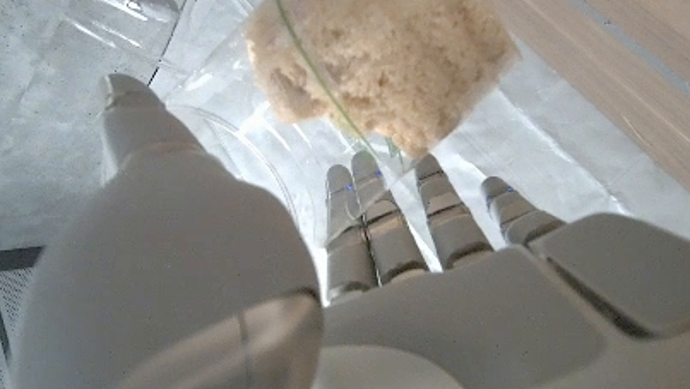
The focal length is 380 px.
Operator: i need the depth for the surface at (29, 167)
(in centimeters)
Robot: 117.7 centimeters
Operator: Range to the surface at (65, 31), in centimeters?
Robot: 94.8 centimeters
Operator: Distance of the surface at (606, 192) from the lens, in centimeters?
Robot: 53.8 centimeters
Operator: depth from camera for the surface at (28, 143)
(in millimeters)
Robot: 1115 millimeters
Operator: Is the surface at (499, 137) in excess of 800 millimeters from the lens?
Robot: no
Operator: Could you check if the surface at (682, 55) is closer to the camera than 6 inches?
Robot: no
